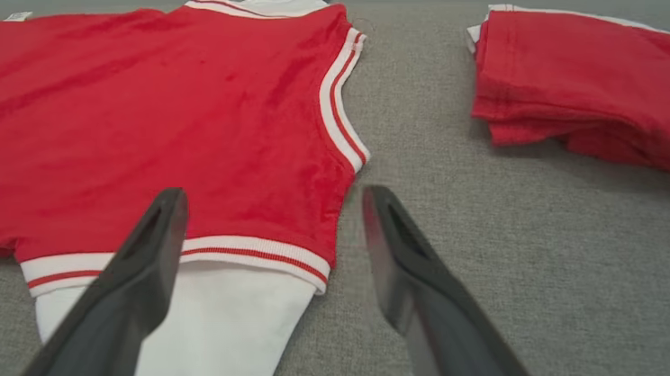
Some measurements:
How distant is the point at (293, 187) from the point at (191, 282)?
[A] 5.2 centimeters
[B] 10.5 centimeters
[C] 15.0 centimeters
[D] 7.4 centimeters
D
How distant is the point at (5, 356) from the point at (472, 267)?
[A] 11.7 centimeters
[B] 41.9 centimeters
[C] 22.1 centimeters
C
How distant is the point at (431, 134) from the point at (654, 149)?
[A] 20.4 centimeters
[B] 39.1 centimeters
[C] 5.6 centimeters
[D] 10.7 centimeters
D
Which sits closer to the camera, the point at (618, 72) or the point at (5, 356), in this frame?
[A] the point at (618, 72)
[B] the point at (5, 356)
B
